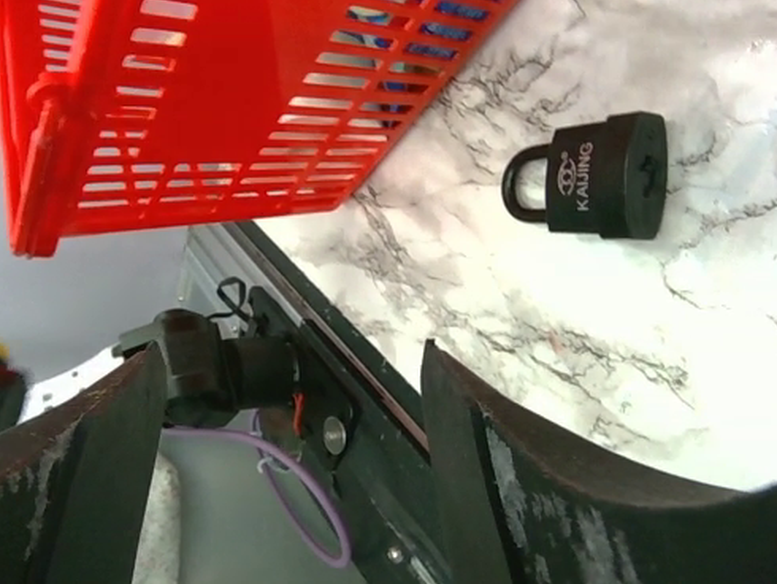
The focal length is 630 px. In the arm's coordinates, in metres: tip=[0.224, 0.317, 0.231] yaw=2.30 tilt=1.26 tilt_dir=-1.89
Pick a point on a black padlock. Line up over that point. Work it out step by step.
Black padlock: pixel (604, 165)
Going straight down, the gripper lands at: (727, 347)
Gap right in the picture: about -0.030 m
Gap up in the picture: about 0.082 m
Picture right, in the arm's axes = (cos(yaw), sin(yaw)) = (cos(2.30), sin(2.30)) = (-0.666, 0.746)
Picture up, in the arm's axes = (-sin(yaw), cos(yaw)) = (-0.746, -0.666)
Move = gap right * picture right + gap up * picture up = -0.030 * (-0.666, 0.746) + 0.082 * (-0.746, -0.666) = (-0.041, -0.077) m
Target = tip + move = (0.224, 0.317) + (-0.041, -0.077) = (0.183, 0.240) m
Distance to move = sqrt((-0.041)^2 + (-0.077)^2) = 0.087 m
Lined up before moving (within 0.02 m)? 0.087 >= 0.02, so no
